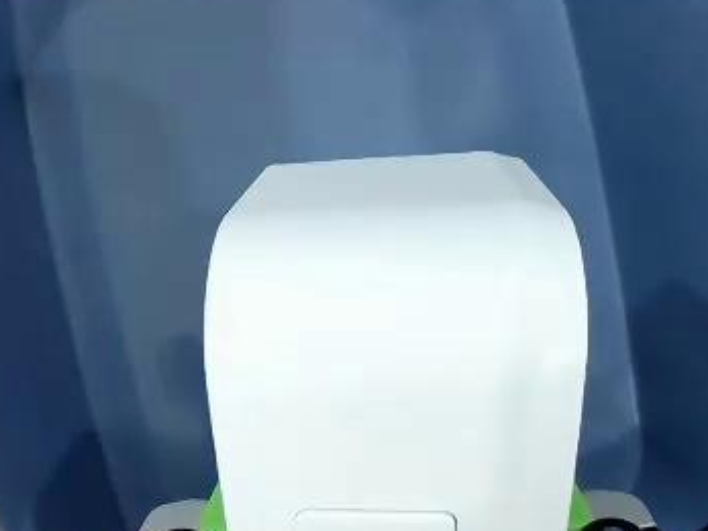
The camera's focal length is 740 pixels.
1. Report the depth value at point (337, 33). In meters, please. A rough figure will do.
About 0.23 meters
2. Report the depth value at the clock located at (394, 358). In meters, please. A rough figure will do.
About 0.09 meters
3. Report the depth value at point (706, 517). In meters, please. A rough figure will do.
About 0.21 meters
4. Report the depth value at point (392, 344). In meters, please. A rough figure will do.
About 0.09 meters
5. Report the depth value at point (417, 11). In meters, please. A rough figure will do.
About 0.23 meters
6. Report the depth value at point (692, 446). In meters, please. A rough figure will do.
About 0.22 meters
